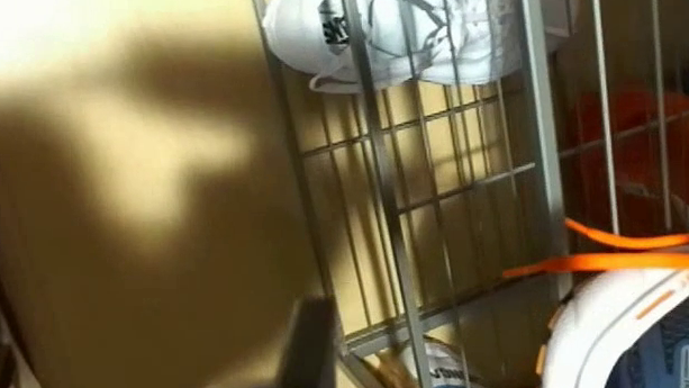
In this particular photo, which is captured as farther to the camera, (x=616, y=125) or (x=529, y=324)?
(x=529, y=324)

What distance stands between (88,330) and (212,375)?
126 mm

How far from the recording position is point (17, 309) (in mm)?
736

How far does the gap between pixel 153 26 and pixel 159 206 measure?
0.504ft

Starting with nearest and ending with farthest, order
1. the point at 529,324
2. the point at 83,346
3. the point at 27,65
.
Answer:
the point at 27,65 < the point at 83,346 < the point at 529,324

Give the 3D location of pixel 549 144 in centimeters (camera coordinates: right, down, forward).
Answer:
(9.1, -2.2, 36.4)

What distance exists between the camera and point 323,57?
64.0 centimetres

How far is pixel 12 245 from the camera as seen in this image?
0.710 meters

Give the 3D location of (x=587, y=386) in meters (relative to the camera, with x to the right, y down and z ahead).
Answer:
(0.104, 0.083, 0.345)

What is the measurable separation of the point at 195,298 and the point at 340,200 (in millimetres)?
164

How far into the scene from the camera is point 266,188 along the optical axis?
769mm

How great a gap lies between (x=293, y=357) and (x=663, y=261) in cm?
27.6

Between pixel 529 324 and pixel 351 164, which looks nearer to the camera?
pixel 351 164

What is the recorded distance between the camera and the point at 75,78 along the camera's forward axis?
68.5cm

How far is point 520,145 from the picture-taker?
0.864m

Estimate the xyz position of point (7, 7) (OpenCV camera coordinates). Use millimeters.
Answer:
(-255, -141, 656)

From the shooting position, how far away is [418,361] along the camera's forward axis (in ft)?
2.006

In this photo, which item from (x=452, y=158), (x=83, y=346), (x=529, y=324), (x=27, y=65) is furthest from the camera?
(x=529, y=324)

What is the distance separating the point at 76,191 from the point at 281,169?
0.582 ft

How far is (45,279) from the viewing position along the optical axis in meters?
0.720

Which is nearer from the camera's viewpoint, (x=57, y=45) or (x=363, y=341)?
(x=57, y=45)

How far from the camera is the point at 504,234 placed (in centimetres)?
87.8

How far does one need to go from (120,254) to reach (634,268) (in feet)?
1.618
